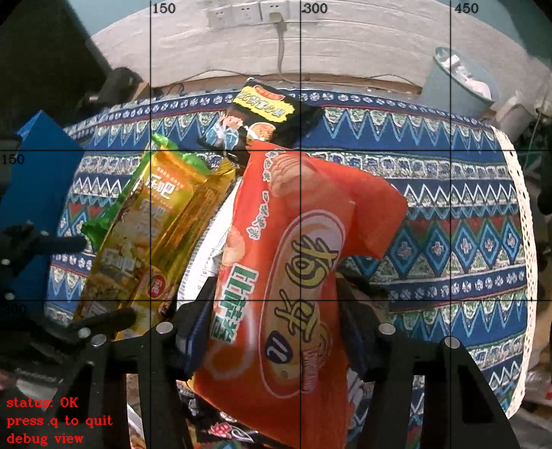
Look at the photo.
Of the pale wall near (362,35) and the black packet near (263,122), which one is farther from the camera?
pale wall
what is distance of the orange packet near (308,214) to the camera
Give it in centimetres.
9.5
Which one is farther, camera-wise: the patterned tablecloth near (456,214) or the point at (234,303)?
patterned tablecloth near (456,214)
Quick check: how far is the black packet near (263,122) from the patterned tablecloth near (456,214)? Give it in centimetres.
21.3
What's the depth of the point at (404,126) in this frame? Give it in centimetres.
21.1
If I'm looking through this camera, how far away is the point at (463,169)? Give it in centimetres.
19.7
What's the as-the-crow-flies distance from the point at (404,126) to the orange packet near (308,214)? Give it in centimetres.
20.0
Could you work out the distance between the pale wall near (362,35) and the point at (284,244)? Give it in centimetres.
79.0
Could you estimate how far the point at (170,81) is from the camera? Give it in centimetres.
77.1
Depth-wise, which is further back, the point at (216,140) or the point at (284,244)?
point at (216,140)
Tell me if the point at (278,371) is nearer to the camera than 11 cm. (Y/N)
Y
